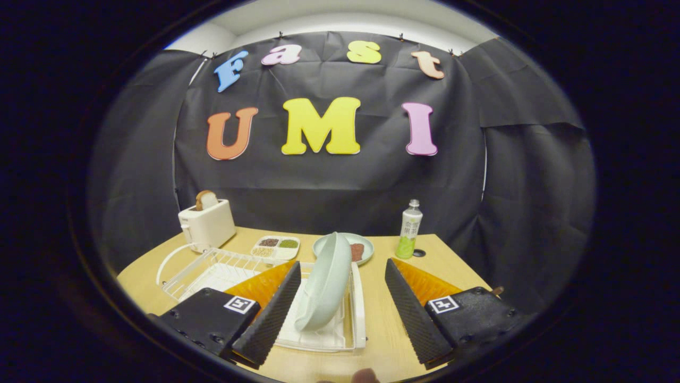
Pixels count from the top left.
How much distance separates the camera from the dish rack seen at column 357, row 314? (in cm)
17.4 cm.
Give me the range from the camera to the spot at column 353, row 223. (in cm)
78.1 cm.
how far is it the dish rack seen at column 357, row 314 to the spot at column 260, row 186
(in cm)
72.4 cm.
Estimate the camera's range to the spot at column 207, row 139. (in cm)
63.4 cm.
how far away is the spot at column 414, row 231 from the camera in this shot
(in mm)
483 mm.
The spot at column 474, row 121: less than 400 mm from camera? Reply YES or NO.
NO.
